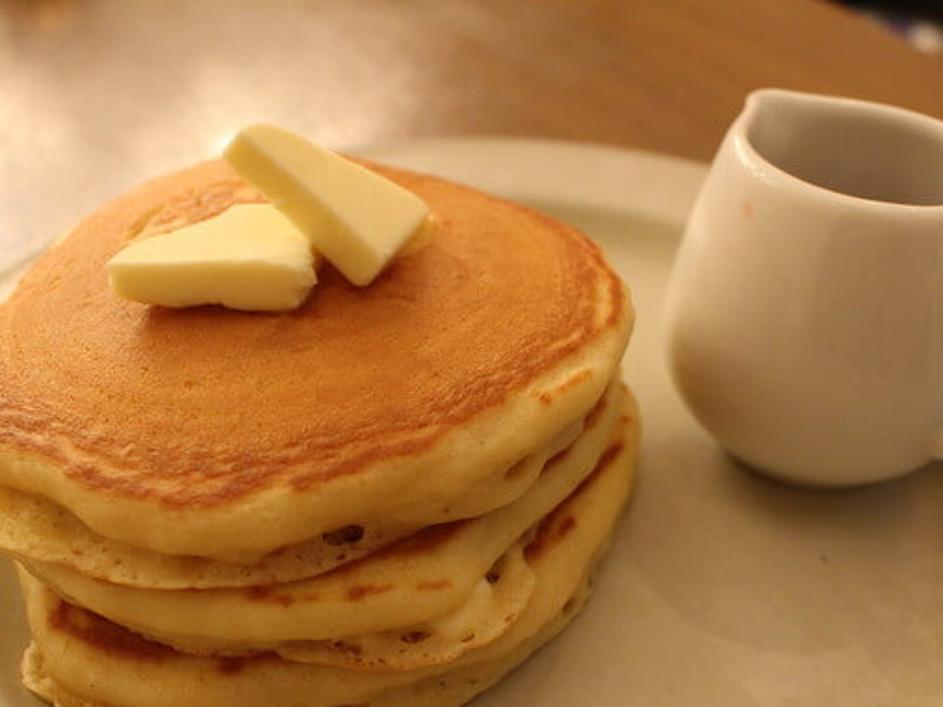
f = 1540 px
Q1. What's the real length of the butter pat located at x=219, y=264, longest dimension? Round it.
A1. That's around 4 cm.

Q2. Of the pancake located at x=348, y=589 and the pitcher rim, which lies nearer to the camera?
A2. The pancake is nearer the lens.

